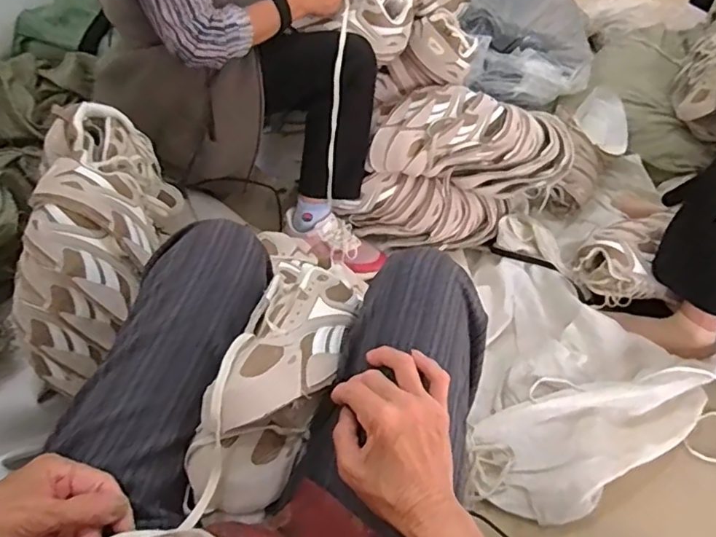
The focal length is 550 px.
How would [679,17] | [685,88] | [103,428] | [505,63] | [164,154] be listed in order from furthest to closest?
[679,17]
[505,63]
[685,88]
[164,154]
[103,428]

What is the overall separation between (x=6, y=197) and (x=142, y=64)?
1.014 feet

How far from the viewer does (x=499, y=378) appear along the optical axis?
0.97 metres

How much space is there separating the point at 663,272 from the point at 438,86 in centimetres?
54.6

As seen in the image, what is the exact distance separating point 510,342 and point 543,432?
19.2 cm

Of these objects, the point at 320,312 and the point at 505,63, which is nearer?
the point at 320,312

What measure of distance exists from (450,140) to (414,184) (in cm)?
11.4

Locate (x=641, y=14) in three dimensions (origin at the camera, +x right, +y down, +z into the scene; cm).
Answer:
(94.2, -84.3, 178.9)

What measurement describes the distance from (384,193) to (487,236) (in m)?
0.24

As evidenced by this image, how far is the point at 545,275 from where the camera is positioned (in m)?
1.10

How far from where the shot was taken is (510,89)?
1433mm

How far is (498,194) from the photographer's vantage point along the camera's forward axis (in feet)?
3.59

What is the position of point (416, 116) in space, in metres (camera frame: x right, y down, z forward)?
(0.111, -0.286, 1.020)

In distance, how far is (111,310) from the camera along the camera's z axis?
2.172 ft

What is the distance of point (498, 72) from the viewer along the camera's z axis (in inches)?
57.65

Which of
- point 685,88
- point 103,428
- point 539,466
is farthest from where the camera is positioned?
point 685,88

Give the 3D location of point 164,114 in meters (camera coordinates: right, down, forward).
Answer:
(-0.347, -0.278, 0.975)

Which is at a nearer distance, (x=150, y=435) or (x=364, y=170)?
(x=150, y=435)

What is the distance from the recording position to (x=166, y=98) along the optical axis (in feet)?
3.12

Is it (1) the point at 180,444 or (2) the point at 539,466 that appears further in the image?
(2) the point at 539,466

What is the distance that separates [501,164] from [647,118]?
1.941ft

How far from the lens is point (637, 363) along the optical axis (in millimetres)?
982

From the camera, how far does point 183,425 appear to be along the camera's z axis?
0.49 metres
